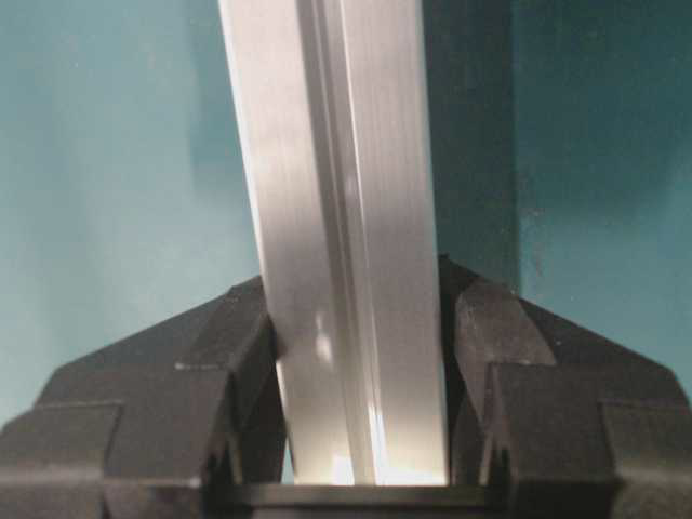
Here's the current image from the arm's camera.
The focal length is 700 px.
| pixel [519, 240] range from camera | 179 millimetres |
| pixel of the rail | [346, 216] |
| pixel [350, 297] range from camera | 104 millimetres |
